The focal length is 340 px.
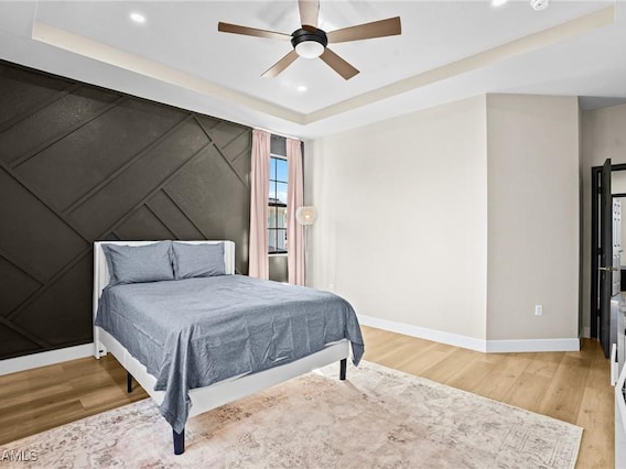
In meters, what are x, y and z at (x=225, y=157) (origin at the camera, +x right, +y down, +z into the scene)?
(-1.21, -1.06, 4.74)

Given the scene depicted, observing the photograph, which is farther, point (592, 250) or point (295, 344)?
point (592, 250)

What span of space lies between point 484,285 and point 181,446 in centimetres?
325

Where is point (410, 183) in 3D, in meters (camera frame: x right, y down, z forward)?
(1.25, -0.66, 4.39)

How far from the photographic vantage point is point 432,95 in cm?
377

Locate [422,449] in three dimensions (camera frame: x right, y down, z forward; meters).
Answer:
(0.64, 1.26, 2.00)

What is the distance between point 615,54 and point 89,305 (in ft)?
17.6

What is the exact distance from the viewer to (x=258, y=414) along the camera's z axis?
2392 millimetres

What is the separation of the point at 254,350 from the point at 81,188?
264 cm

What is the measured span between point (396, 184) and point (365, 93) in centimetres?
122

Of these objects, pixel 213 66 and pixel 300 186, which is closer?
pixel 213 66

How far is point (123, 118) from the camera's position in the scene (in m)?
3.78

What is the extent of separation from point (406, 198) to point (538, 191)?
1.44 metres

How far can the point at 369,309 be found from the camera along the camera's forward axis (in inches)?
190

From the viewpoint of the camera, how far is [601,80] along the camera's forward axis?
334 cm

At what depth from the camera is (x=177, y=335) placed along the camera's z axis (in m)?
1.97

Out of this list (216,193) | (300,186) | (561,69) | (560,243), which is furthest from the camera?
(300,186)

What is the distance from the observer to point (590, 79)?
3317 millimetres

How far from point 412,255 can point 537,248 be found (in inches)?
52.9

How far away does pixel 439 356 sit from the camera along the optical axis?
3.60 m

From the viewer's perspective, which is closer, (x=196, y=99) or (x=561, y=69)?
(x=561, y=69)

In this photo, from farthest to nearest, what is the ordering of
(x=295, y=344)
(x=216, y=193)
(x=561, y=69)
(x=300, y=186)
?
(x=300, y=186) → (x=216, y=193) → (x=561, y=69) → (x=295, y=344)

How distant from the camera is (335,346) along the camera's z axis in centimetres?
283
